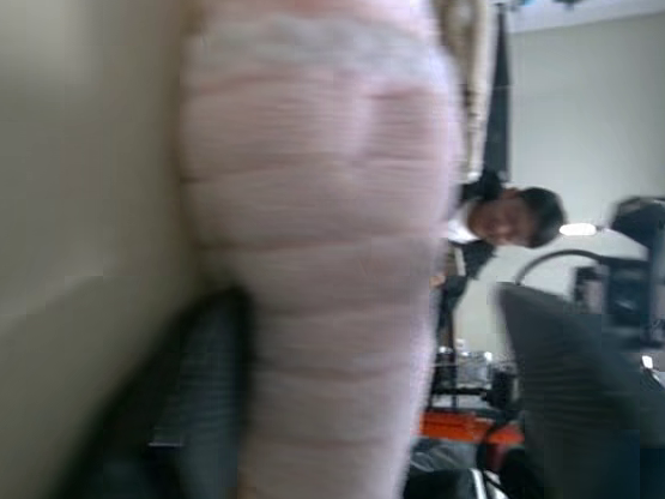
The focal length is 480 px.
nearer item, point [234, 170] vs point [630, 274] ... point [234, 170]
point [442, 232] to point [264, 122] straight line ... 1.6 in
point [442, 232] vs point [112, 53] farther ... point [442, 232]
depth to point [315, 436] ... 3.7 in
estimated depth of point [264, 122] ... 3.0 in
